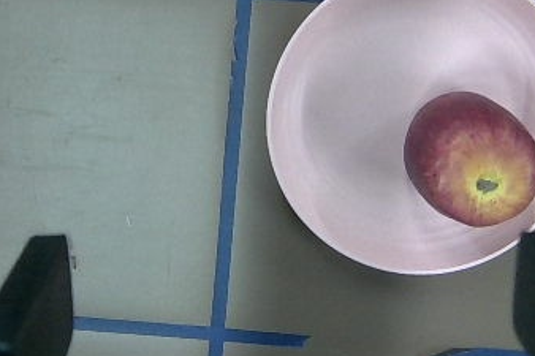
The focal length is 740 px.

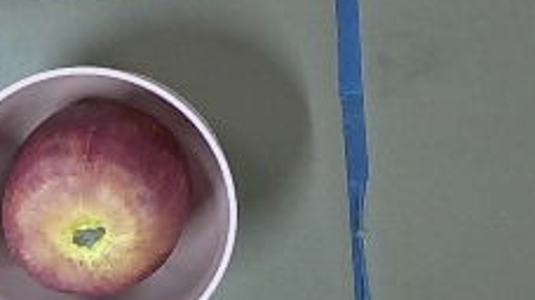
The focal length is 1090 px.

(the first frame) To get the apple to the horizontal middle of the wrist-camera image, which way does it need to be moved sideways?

Left.

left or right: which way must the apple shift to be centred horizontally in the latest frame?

Right.

